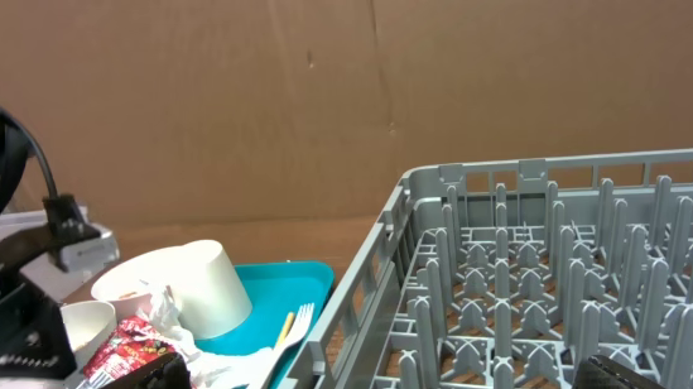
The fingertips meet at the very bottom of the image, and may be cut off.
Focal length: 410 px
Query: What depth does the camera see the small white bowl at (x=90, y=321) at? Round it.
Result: 41cm
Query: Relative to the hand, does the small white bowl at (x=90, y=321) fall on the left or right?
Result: Left
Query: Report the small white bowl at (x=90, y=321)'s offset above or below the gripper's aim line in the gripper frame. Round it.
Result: 19cm down
